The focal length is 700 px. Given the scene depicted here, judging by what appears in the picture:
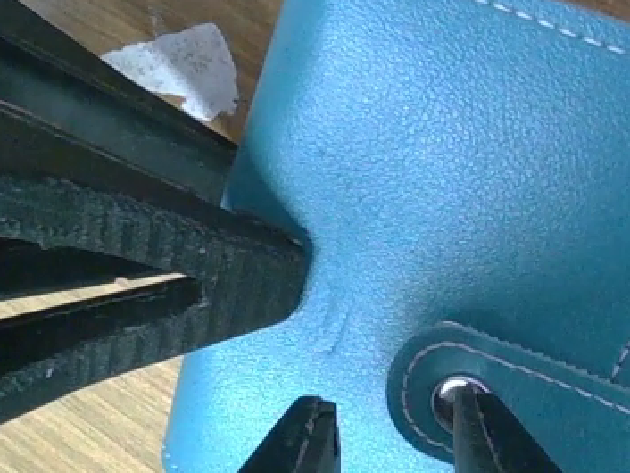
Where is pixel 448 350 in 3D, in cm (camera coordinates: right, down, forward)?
(1.9, 1.6, 9.9)

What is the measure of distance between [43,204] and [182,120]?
3.6cm

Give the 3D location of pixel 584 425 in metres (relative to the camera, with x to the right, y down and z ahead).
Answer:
(0.037, 0.026, 0.094)

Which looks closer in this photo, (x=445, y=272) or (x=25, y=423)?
(x=445, y=272)

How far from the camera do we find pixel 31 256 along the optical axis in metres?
0.13

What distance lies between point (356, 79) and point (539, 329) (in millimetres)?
44

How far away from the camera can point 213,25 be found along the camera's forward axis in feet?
0.43

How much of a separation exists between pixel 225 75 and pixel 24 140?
5.1cm

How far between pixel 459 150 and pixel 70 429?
12.7 centimetres

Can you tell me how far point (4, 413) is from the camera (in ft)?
0.36

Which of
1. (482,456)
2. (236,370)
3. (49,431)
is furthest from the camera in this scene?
(49,431)

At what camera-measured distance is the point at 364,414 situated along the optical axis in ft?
0.37

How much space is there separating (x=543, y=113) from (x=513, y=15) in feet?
0.04

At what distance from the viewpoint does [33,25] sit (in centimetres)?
11.5

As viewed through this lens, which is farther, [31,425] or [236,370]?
[31,425]

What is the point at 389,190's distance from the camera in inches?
4.01

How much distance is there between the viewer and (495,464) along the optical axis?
0.07m

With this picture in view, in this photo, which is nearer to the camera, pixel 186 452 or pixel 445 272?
pixel 445 272

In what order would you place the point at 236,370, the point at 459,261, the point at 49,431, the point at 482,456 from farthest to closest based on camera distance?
the point at 49,431 → the point at 236,370 → the point at 459,261 → the point at 482,456

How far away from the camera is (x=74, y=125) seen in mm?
117

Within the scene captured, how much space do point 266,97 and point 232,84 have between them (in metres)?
0.03

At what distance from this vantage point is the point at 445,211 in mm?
98

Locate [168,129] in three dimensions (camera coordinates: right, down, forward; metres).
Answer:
(-0.024, -0.018, 0.119)
